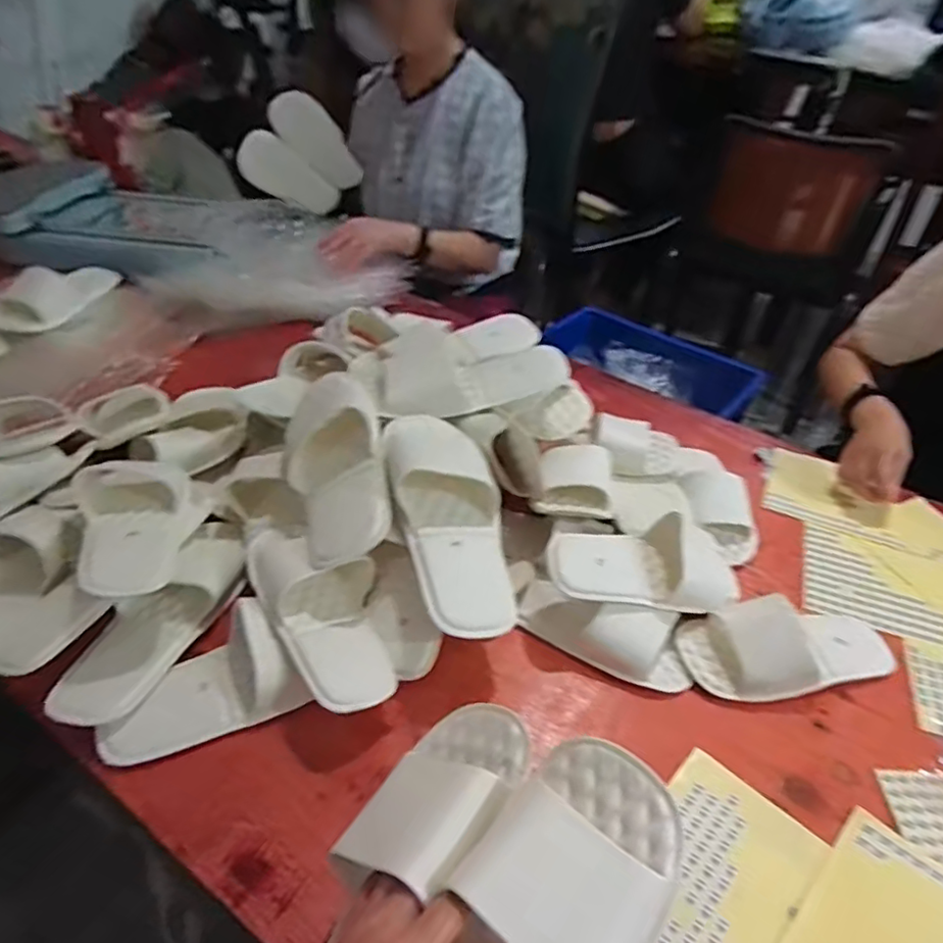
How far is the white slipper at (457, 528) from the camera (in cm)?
62.2
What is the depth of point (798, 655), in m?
0.61
